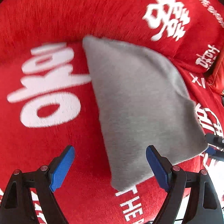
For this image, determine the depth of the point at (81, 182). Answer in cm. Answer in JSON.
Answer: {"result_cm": 13.8}
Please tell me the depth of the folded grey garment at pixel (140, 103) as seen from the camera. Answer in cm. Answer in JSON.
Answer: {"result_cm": 16.6}
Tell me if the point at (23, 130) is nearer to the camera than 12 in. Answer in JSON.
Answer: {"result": true}
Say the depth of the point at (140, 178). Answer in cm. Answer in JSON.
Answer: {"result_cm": 12.7}
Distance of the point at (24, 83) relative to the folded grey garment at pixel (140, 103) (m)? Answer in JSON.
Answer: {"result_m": 0.250}
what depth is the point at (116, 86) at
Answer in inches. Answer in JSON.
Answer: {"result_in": 6.7}
